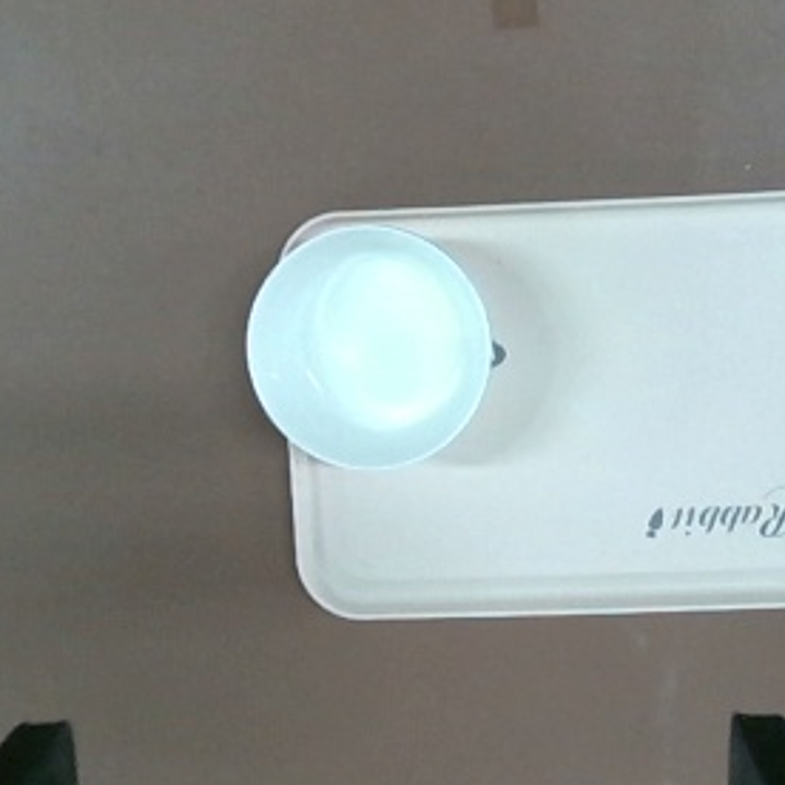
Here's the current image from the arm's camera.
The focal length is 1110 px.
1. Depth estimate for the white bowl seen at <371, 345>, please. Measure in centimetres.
That's 57.4 centimetres.
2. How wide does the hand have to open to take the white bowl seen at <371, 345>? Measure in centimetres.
That'd be about 12.0 centimetres.
